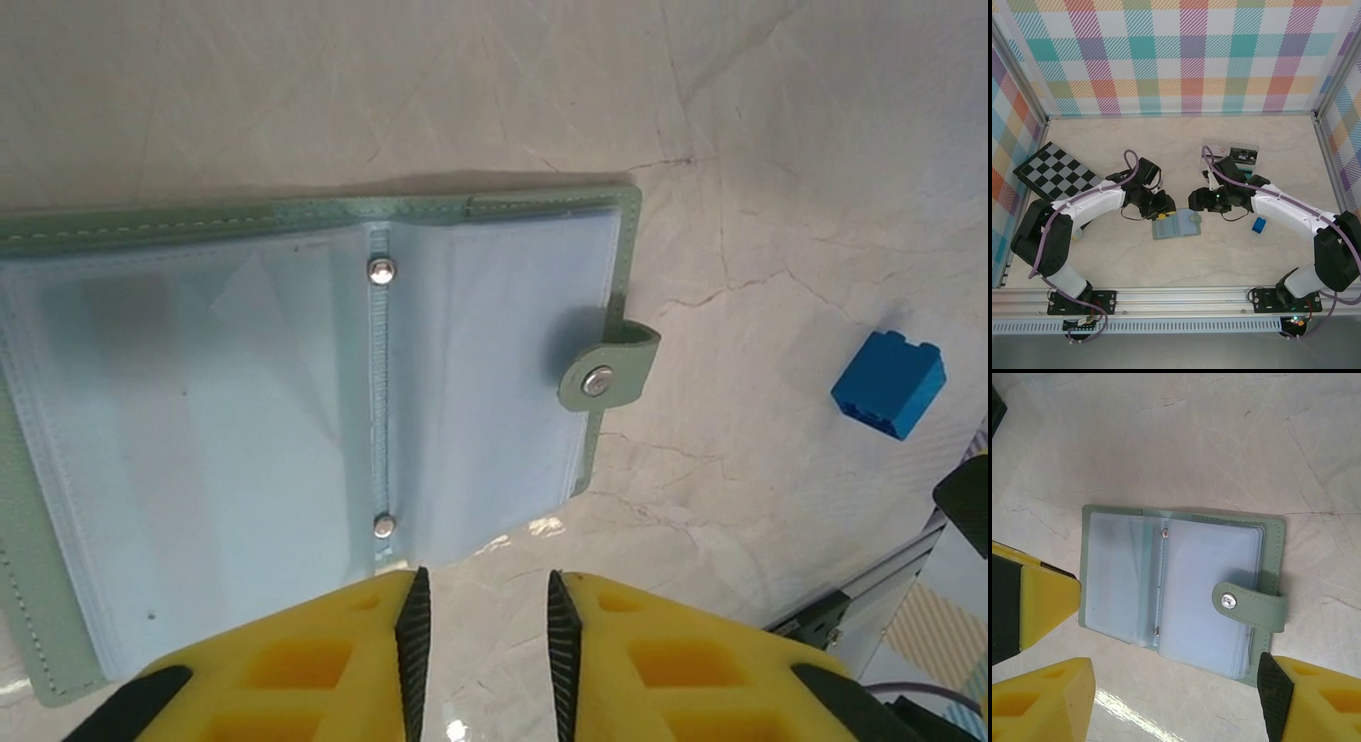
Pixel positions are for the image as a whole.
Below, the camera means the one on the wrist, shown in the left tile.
Prompt: Judging by the image, how wide do you think the blue block at (889, 385) is?
Response: 4.2 cm, roughly.

Prompt: Where along the depth axis is the blue block at (889, 385), counting from the camera?
Response: The blue block at (889, 385) sits about 29.0 cm away.

